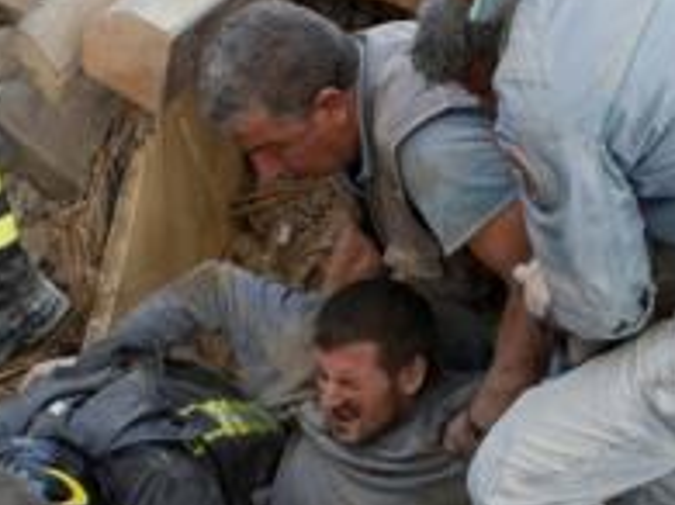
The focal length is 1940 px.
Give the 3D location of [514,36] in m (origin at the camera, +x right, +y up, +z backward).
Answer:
(0.28, 0.35, -3.13)

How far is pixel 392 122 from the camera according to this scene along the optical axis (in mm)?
3947

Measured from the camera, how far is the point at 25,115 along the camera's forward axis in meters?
5.49

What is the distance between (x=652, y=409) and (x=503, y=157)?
0.55m

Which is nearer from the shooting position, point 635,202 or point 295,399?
point 635,202

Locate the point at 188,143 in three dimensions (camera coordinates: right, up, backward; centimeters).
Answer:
(-41, 30, -536)

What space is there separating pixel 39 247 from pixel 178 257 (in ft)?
1.34

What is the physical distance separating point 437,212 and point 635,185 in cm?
58

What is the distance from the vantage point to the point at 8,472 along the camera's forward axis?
3.95 meters

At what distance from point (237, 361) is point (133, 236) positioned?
46cm

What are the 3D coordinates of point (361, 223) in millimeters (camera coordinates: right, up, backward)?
(58, 70, -4664)

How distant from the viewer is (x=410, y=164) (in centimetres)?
386

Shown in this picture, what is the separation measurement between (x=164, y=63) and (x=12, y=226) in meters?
0.73

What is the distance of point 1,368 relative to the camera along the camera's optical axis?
541 cm

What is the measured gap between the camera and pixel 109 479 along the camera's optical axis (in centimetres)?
459

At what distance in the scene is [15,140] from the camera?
18.1 ft

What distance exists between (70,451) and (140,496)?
21 cm

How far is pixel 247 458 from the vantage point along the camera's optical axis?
489cm

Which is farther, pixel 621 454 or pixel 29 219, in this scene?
pixel 29 219

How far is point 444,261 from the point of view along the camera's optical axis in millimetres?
4370
